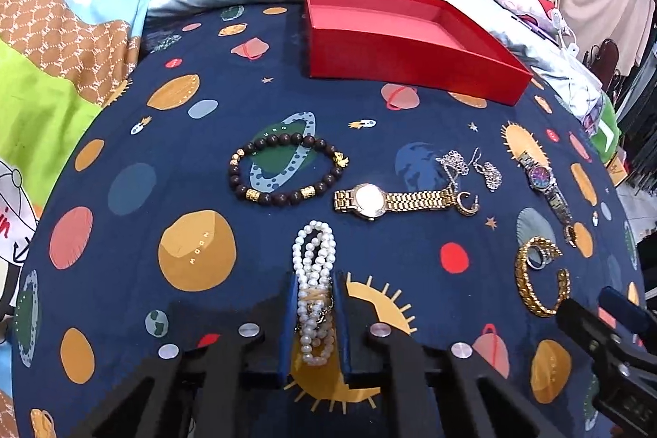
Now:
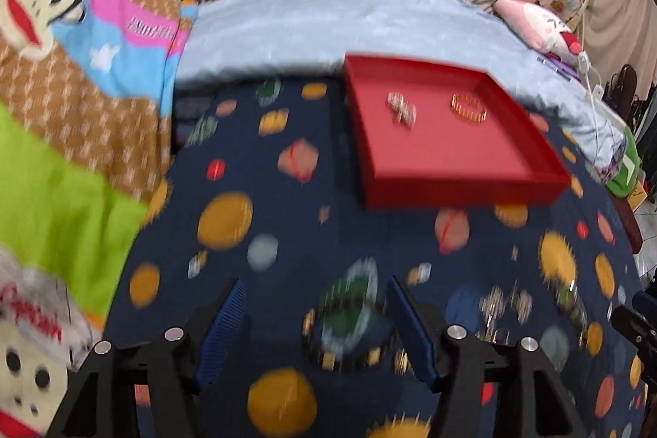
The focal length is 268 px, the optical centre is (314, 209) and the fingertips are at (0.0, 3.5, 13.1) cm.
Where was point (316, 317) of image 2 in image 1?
[245, 155]
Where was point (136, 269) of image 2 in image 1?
[84, 147]
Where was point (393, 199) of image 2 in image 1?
[335, 63]
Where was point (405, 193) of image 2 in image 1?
[348, 56]
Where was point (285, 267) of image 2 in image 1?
[222, 117]
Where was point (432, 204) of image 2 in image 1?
[381, 79]
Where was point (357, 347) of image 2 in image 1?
[289, 183]
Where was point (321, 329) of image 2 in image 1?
[250, 167]
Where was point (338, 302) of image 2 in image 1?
[271, 140]
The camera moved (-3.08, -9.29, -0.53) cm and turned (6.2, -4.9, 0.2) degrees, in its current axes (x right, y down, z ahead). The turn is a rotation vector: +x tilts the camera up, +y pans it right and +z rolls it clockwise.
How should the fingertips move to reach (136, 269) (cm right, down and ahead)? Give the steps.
In image 1: (84, 147)
Lens distortion: too large to triangulate
Estimated depth ≈ 19.8 cm
Right of the camera ≈ -16.0 cm
Down from the camera ≈ 5.4 cm
From the fingertips = (right, down, depth) - fingertips = (-16.0, 5.4, 19.8) - (0.0, 3.5, 13.1) = (-16.0, 1.9, 6.7) cm
If I closed now, would that point be between the fingertips? no
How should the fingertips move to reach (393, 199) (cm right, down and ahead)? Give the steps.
In image 1: (335, 63)
Lens distortion: too large to triangulate
Estimated depth ≈ 21.5 cm
Right of the camera ≈ 6.5 cm
Down from the camera ≈ -0.9 cm
From the fingertips = (right, down, depth) - fingertips = (6.5, -0.9, 21.5) - (0.0, 3.5, 13.1) = (6.5, -4.4, 8.4) cm
If I closed now, would that point be between the fingertips? no
